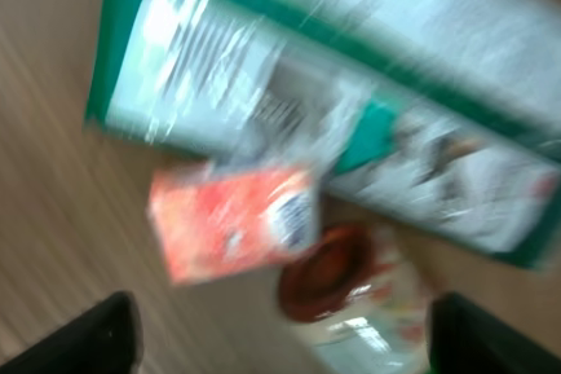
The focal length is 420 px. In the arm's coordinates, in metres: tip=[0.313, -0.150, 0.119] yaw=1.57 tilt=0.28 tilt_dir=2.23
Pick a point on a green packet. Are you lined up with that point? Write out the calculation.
Green packet: at (349, 51)
Where the gripper would land: (237, 179)
Gap right in the picture ≈ 0.056 m
Gap up in the picture ≈ 0.056 m
Picture right, in the arm's axes = (cos(yaw), sin(yaw)) = (cos(1.57), sin(1.57)) = (0.001, 1.000)
Picture up, in the arm's axes = (-sin(yaw), cos(yaw)) = (-1.000, 0.001)
Move = gap right · picture right + gap up · picture up = 0.056 · (0.001, 1.000) + 0.056 · (-1.000, 0.001) = (-0.056, 0.056) m
New position = tip + move = (0.313, -0.150) + (-0.056, 0.056) = (0.257, -0.094) m
Distance to move = √((-0.056)² + 0.056²) = 0.079 m
Lined up (within 0.02 m)? 0.079 ≥ 0.02, so no
